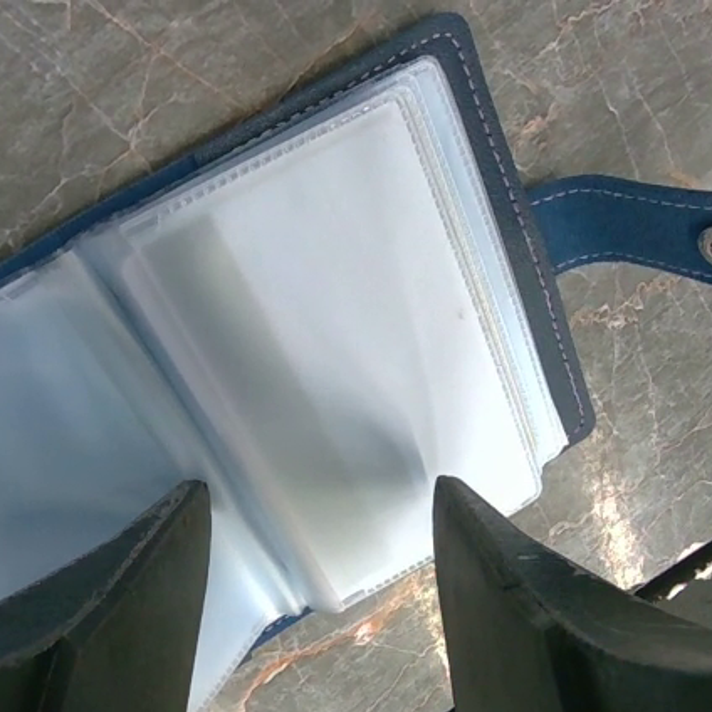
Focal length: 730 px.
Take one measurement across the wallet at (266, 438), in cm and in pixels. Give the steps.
True size ≈ 9.7 cm
Endpoints: (122, 190), (359, 598)
Size in pixels = √((359 - 122)² + (598 - 190)²) = 472 px
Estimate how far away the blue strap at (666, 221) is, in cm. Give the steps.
True size ≈ 1.6 cm
Endpoints: (662, 269), (669, 187)
Size in pixels = √((669 - 662)² + (269 - 187)²) = 82 px
Distance = focal length × true size / size in pixels = 730 × 1.6 / 82 = 14.2 cm
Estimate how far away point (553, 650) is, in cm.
7.1
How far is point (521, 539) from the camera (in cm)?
10.8
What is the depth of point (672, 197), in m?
0.133
